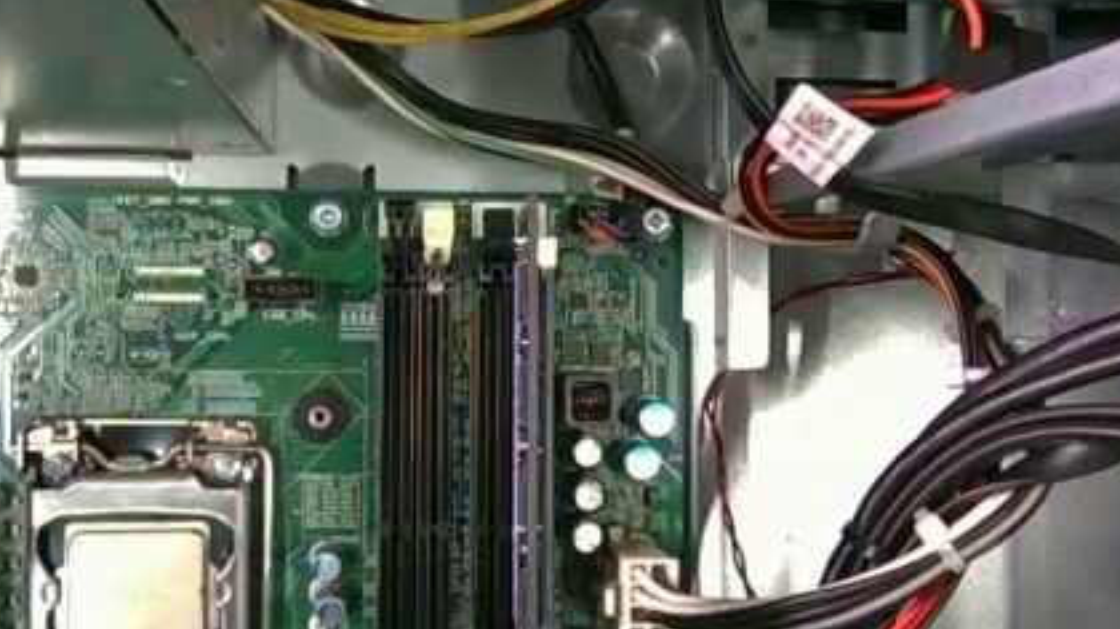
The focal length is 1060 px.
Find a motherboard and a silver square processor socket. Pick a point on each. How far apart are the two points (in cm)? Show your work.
Motherboard: at (57, 510), depth: about 22.2 cm
Silver square processor socket: at (134, 577), depth: about 22.2 cm
Difference across the image: about 2.2 cm
Depth difference = 22.2 - 22.2 = 0.0 cm
Straight-line distance = sqrt(difference across the image^2 + depth difference^2) = sqrt(2.2^2 + 0.0^2) = 2.2 cm
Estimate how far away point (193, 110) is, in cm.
18.7
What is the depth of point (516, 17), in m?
0.198
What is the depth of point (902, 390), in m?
0.257
